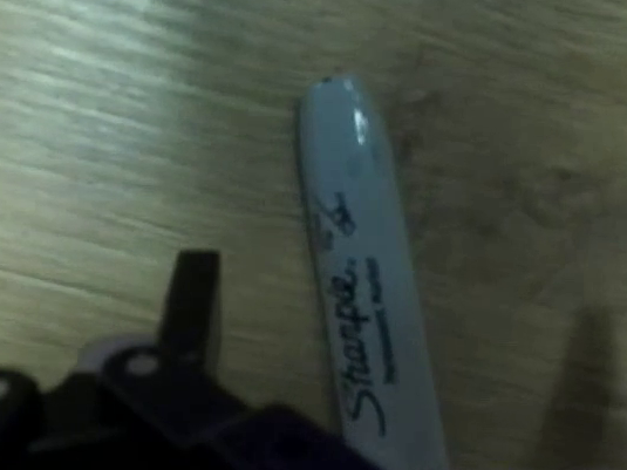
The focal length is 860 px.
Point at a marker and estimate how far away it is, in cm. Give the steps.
Location: (366, 278)
Edges: (317, 289), (414, 271)
Span in pixels = √((414 - 317)² + (289 - 271)²) = 99 px
True span ≈ 2.1 cm
Depth = focal length · true span / span in pixels = 860 · 2.1 / 99 = 18.2 cm
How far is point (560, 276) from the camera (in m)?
0.198
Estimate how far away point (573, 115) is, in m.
0.198
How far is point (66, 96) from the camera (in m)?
0.183
